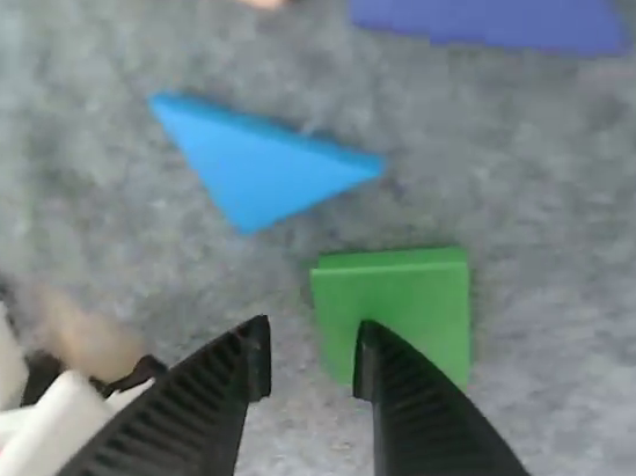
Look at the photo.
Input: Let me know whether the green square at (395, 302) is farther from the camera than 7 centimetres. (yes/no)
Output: yes
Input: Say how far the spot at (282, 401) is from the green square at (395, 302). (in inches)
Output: About 1.9 inches apart.
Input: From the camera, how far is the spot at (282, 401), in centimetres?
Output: About 14.6 centimetres.
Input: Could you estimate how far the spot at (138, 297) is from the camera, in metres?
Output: Depth: 0.135 metres.
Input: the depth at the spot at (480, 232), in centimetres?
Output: I'd estimate 11.5 centimetres.
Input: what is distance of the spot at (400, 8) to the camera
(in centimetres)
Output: Depth: 9.1 centimetres.
